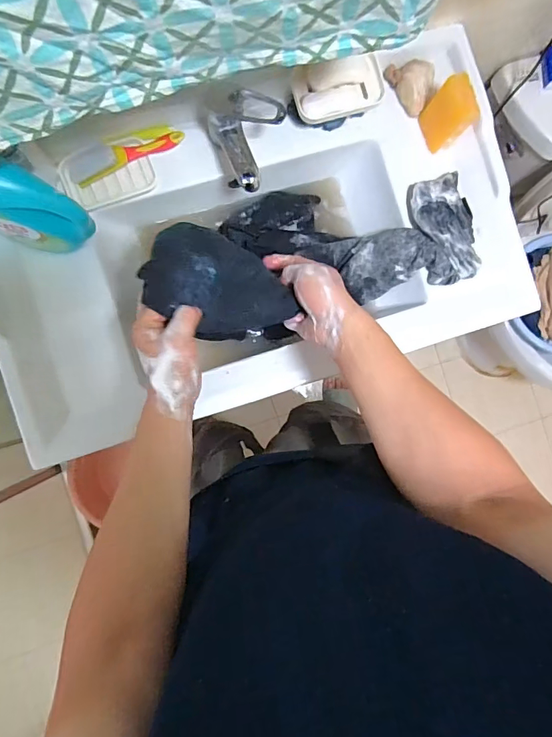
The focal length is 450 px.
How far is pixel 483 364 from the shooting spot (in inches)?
58.93

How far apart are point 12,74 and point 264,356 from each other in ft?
1.452

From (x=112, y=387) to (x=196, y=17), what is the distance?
50.7 cm

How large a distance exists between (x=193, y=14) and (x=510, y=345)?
43.76 inches

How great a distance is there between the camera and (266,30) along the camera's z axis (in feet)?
1.191

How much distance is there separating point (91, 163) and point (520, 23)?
771 mm

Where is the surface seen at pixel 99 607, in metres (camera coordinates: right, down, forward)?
(-0.145, 0.198, 0.380)

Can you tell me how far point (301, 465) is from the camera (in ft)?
1.625

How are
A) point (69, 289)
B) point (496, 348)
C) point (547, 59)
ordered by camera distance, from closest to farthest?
1. point (69, 289)
2. point (547, 59)
3. point (496, 348)

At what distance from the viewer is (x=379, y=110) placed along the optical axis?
714 mm

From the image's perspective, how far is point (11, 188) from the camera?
20.60 inches

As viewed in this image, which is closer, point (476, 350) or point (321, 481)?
point (321, 481)

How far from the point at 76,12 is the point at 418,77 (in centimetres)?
54.8

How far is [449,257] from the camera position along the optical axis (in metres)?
0.675

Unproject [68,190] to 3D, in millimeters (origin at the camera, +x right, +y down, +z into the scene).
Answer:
(-306, -265, 674)

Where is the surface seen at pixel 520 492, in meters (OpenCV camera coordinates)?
(0.202, 0.102, 0.363)

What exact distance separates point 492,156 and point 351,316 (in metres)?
0.423

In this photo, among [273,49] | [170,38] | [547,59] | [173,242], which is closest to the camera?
[170,38]

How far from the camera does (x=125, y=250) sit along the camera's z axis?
2.414 ft

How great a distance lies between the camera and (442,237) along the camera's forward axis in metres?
0.674

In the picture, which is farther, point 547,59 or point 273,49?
point 547,59

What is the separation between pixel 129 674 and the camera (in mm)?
342
